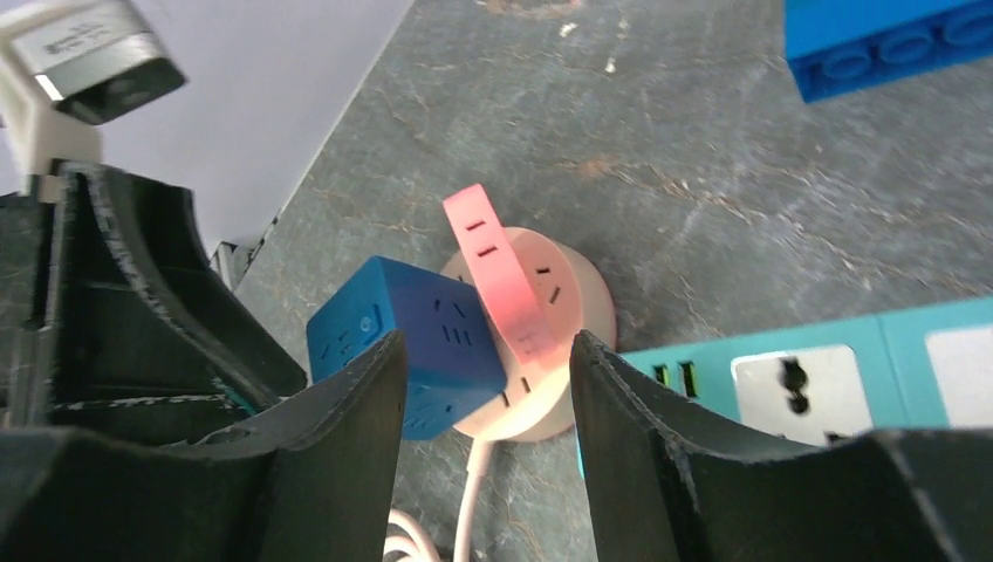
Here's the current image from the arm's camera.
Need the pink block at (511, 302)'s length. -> 6.9 centimeters.
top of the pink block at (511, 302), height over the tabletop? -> 8.4 centimeters.
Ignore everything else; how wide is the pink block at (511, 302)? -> 1.7 centimeters.
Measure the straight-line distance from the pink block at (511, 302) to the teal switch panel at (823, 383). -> 9.9 centimeters.
